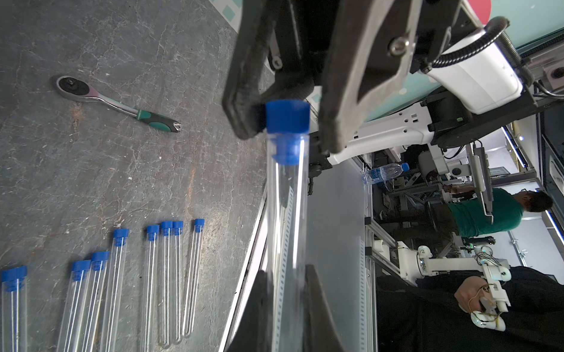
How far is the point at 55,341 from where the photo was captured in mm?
220

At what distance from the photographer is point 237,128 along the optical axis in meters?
0.072

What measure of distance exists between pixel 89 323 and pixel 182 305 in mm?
104

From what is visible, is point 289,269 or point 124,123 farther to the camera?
point 124,123

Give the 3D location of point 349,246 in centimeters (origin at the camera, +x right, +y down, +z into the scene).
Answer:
(23.1, 22.3, 68.8)

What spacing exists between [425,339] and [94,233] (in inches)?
38.44

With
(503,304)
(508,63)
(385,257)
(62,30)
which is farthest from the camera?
(385,257)

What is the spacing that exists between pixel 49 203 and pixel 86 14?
0.916 ft

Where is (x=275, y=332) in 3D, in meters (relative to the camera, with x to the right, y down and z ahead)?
(-0.002, 0.046, 0.064)

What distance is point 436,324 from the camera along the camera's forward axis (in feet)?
2.358

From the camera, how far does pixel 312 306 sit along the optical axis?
64 mm

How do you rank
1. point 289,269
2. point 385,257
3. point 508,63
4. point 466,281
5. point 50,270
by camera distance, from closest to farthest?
point 289,269, point 50,270, point 508,63, point 466,281, point 385,257

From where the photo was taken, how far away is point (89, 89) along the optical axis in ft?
0.912

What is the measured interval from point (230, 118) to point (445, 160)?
0.835 meters

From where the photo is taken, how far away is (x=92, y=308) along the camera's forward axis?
243 millimetres

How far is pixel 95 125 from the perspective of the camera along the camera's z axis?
0.932 feet

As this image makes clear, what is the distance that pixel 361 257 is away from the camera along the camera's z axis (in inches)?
28.59

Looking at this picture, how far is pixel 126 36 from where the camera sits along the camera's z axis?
13.49 inches

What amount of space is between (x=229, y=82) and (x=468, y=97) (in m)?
0.358

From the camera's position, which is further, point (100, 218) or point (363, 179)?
point (363, 179)

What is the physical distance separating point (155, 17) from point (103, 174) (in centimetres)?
31.2

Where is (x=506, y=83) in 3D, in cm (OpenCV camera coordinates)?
(29.2, -11.3, 25.6)

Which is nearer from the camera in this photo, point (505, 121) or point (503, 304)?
point (505, 121)
